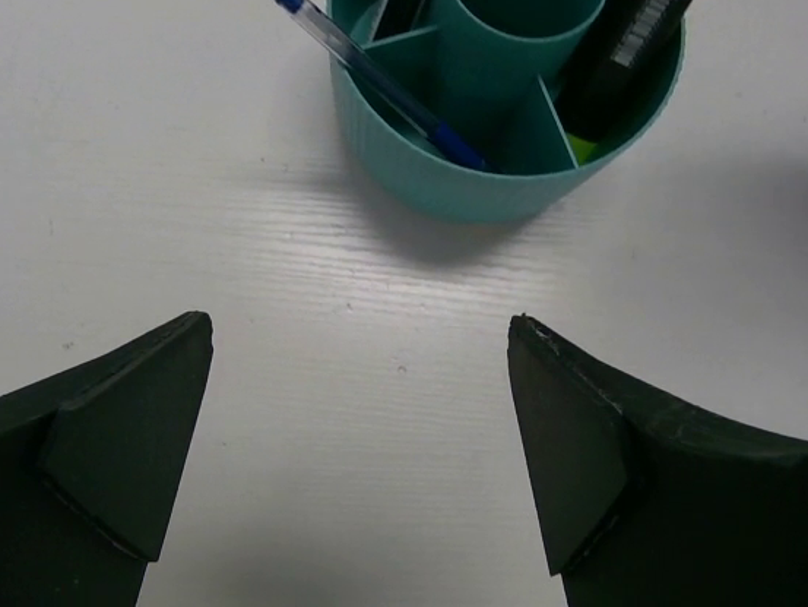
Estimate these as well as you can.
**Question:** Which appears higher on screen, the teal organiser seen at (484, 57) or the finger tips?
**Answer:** The teal organiser seen at (484, 57)

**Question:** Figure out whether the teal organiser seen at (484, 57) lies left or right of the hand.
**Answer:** Right

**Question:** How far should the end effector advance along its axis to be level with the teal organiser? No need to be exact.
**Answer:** Roughly 5 inches

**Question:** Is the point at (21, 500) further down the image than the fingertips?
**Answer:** Yes

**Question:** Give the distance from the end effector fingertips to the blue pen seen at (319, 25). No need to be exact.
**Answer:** Roughly 5 inches

